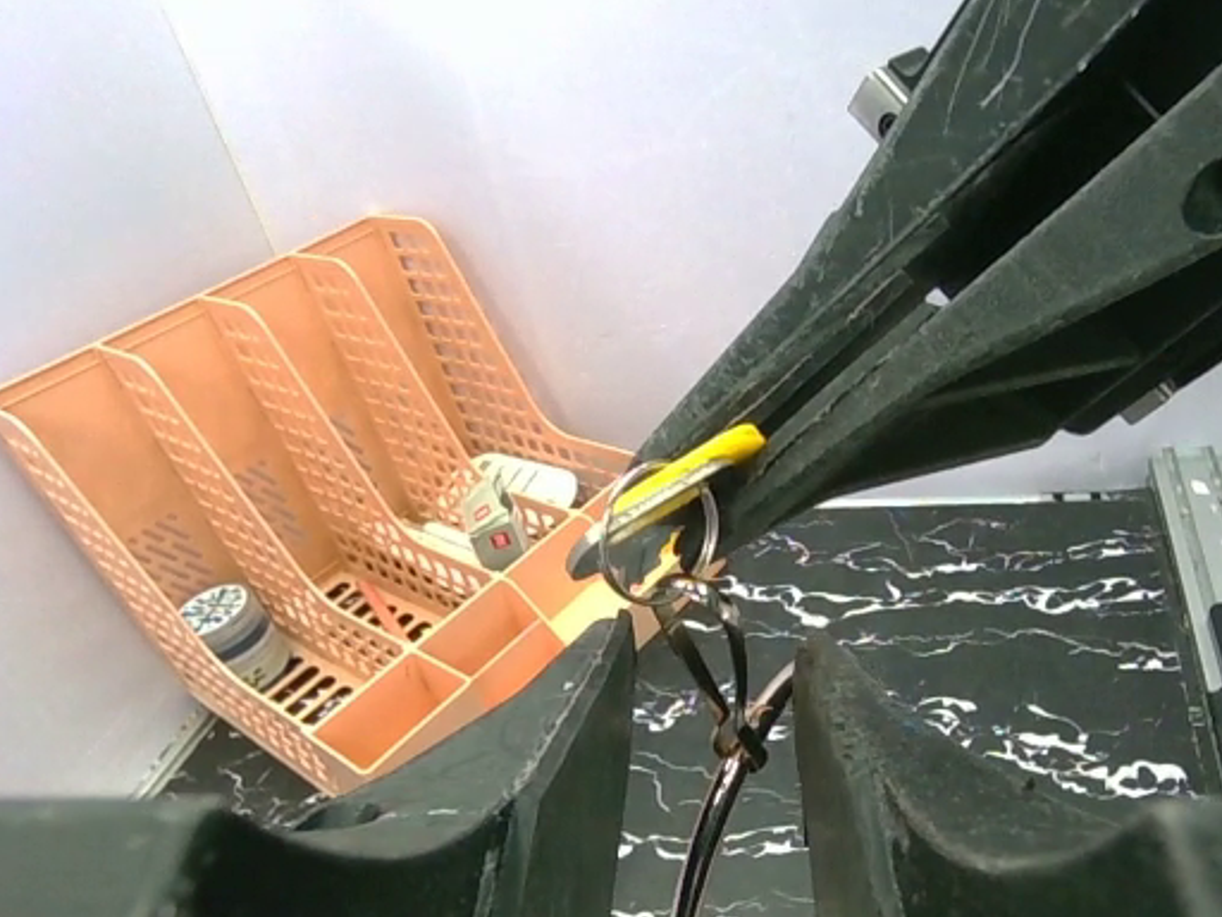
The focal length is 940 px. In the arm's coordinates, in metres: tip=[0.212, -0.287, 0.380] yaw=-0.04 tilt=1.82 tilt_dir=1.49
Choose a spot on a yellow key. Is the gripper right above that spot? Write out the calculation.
Yellow key: pixel (698, 459)
Going straight down, the gripper lands at: (708, 651)
Gap right in the image ~ 0.005 m
Gap up in the image ~ 0.002 m
Image right, in the arm's axes = (cos(yaw), sin(yaw)) = (cos(-0.04), sin(-0.04)) = (0.999, -0.040)
Image up, in the arm's axes = (-sin(yaw), cos(yaw)) = (0.040, 0.999)
Move = gap right * image right + gap up * image up = 0.005 * (0.999, -0.040) + 0.002 * (0.040, 0.999) = (0.005, 0.002) m
Goal = tip + move = (0.212, -0.287) + (0.005, 0.002) = (0.217, -0.285) m
Distance to move = sqrt(0.005**2 + 0.002**2) = 0.005 m
Lined up (within 0.02 m)? 0.005 < 0.02, so yes
